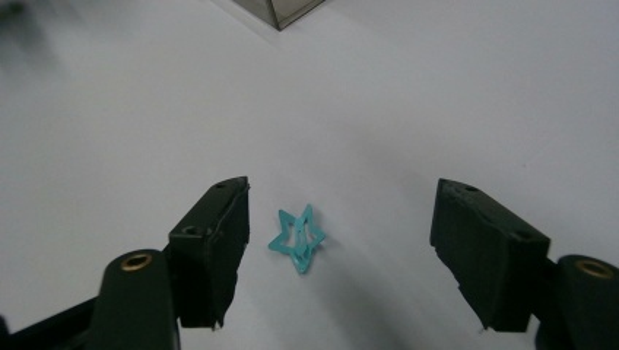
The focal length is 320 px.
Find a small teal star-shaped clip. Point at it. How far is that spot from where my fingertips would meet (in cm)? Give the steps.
Where the fingertips would meet: pixel (334, 193), depth ≈ 11.2 cm
Small teal star-shaped clip: pixel (300, 251), depth ≈ 13.7 cm
Ahead = object depth − fingertip depth = 13.7 − 11.2 = 2.5 cm
Right of the fingertips ≈ -1.3 cm
Down from the fingertips ≈ 2.7 cm
Total distance = √(ahead² + right² + down²) = √(2.5² + (-1.3)² + 2.7²) = 3.9 cm
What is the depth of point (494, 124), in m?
0.16
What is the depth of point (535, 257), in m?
0.06
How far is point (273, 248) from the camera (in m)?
0.14
